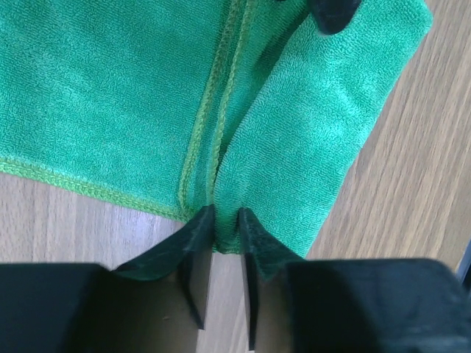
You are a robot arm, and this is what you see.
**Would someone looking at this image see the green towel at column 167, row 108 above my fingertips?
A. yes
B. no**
A.

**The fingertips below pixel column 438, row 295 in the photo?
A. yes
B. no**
B.

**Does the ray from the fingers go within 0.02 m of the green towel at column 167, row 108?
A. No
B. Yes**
A.

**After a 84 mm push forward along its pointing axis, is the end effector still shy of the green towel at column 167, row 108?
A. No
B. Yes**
A.

